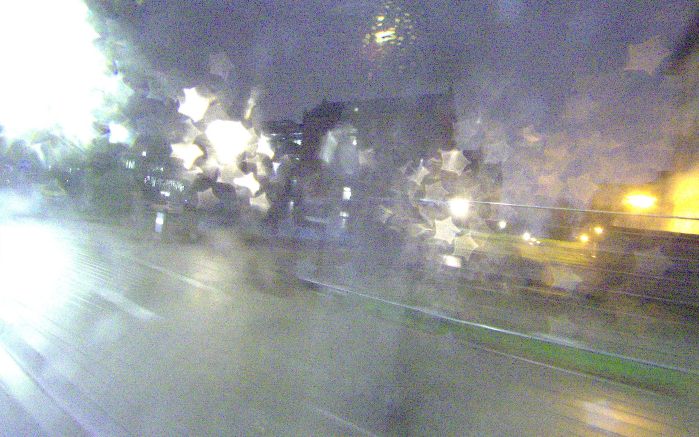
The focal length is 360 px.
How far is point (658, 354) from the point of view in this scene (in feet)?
17.3

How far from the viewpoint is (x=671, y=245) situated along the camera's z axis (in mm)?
10635

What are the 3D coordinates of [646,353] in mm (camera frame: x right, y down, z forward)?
(4327, 1761, 5258)

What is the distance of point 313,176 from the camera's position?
5604 centimetres

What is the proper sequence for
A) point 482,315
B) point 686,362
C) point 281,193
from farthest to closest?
point 281,193
point 482,315
point 686,362

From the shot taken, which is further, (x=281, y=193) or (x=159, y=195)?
(x=159, y=195)

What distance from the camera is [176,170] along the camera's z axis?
220 feet

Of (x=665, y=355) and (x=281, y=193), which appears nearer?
(x=665, y=355)

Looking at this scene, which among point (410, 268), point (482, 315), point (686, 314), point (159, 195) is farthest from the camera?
point (159, 195)

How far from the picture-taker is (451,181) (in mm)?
13423

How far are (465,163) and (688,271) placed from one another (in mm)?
7162

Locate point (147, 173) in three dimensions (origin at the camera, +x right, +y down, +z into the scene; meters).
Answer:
(-38.05, -9.77, 67.11)

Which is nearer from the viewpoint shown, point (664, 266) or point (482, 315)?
point (482, 315)

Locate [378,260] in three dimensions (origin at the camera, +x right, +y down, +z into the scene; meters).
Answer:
(0.16, 0.19, 2.13)

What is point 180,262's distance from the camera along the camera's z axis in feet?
33.0

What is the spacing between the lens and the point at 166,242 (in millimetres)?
15291

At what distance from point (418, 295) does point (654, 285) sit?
7.90 meters

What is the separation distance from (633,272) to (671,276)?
88 cm

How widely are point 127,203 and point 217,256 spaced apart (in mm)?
12133

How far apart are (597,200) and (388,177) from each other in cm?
7448

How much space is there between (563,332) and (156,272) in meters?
8.33

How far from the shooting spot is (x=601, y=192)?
59.9 meters

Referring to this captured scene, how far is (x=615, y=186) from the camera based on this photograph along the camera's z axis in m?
59.0
